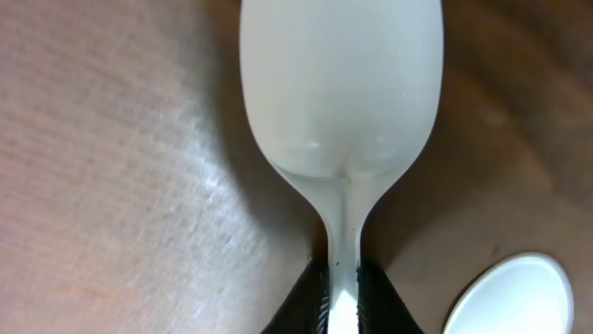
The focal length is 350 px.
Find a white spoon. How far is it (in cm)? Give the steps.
Location: (514, 310)
Edge pixels: (461, 299), (572, 299)
Size in the image = 572 − 461 = 111 px
Real size ≈ 3.4 cm
Distance from the camera = focal length × real size / size in the image = 350 × 3.4 / 111 = 10.7 cm
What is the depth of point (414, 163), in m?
0.08
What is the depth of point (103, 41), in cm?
6.6
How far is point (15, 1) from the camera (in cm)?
6.2
